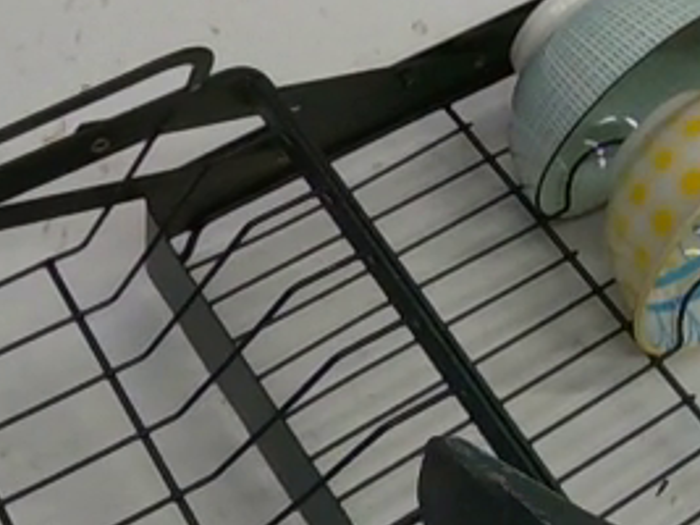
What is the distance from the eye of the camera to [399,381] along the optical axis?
40.8 cm

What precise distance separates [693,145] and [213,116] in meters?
0.16

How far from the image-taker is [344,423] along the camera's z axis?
1.295 ft

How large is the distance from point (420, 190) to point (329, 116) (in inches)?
2.67

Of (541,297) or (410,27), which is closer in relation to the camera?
(541,297)

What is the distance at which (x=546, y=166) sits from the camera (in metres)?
0.40

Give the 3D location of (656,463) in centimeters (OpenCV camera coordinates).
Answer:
(11.5, 7.7, 41.3)

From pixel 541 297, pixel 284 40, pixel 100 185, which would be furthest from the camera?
pixel 284 40

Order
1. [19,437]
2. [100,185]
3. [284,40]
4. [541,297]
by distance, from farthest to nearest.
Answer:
[284,40], [541,297], [19,437], [100,185]

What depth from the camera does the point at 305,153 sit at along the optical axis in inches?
12.15

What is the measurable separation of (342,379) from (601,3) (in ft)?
0.55

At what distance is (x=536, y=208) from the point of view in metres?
0.43

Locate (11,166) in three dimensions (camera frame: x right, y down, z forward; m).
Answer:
(-0.099, -0.028, 0.289)

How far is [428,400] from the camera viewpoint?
39.4 cm

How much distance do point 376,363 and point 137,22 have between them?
0.20 metres

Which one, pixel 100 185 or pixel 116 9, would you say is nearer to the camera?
pixel 100 185

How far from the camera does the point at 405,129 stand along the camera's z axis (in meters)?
0.46

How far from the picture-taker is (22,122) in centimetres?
42.0

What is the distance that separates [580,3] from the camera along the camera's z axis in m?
0.41

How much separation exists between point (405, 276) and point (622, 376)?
16.4 cm

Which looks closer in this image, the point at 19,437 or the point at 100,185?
the point at 100,185

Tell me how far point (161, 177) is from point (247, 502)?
4.90 inches

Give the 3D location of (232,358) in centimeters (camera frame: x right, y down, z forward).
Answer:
(-4.3, 3.4, 36.4)
